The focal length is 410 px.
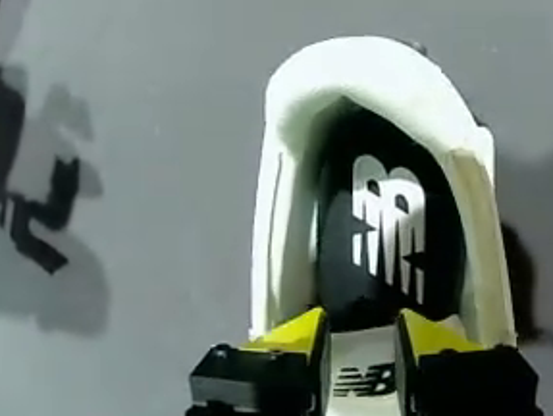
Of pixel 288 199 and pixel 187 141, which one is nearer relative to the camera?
pixel 288 199

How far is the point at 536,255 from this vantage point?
0.558ft

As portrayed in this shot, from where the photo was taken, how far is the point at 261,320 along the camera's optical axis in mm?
129

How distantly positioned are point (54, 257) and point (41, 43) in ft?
0.58

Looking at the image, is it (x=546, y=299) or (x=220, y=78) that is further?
(x=220, y=78)

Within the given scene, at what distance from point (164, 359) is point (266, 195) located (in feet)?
0.57

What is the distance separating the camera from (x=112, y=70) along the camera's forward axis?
0.26m

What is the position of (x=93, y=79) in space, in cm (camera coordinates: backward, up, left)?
(-26.8, 8.6, 13.9)

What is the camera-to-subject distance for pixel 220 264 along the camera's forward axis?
0.752 ft

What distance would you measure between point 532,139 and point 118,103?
0.25 m

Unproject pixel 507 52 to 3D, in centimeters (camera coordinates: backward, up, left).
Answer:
(-17.3, 7.9, -11.5)

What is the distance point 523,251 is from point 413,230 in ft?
0.24

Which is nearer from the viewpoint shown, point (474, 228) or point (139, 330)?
point (474, 228)

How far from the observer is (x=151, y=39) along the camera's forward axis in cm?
24.9

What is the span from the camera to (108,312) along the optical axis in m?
0.26

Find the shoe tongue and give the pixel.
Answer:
(367, 405)

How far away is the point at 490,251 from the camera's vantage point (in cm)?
9.4

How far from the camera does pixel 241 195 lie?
0.735 ft
